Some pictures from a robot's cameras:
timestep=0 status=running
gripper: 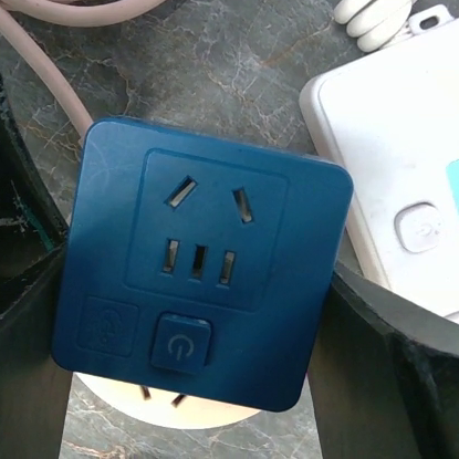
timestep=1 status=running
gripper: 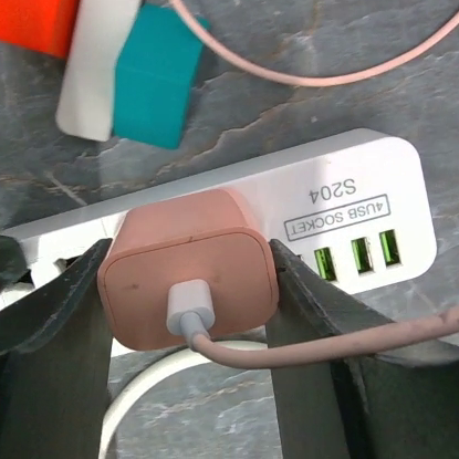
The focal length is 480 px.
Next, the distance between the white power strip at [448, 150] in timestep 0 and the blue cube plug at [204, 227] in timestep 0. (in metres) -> 0.103
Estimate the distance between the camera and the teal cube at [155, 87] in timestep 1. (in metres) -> 0.159
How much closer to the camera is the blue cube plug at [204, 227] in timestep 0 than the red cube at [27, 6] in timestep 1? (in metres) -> 0.048
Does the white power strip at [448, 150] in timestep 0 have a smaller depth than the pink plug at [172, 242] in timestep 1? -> no
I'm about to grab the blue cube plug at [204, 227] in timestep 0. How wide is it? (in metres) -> 0.058
